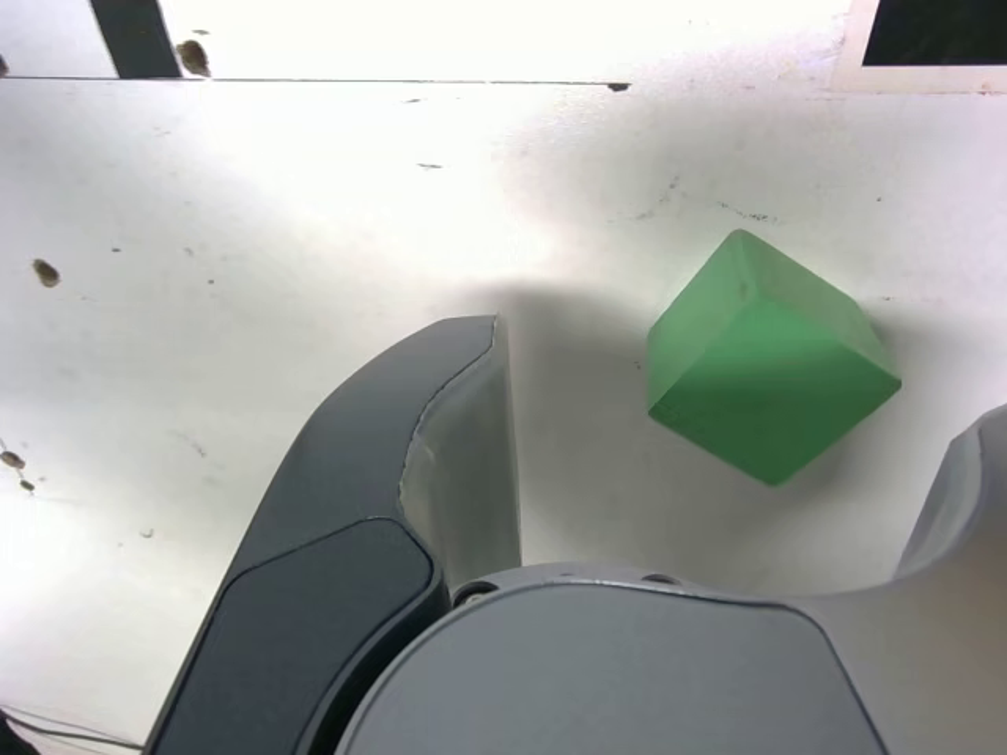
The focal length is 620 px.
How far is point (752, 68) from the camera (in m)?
0.138
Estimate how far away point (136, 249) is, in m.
0.198
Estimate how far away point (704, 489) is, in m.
0.209
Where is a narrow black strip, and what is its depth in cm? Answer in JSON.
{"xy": [134, 32], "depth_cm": 16.0}
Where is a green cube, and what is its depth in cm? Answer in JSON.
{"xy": [767, 362], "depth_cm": 13.3}
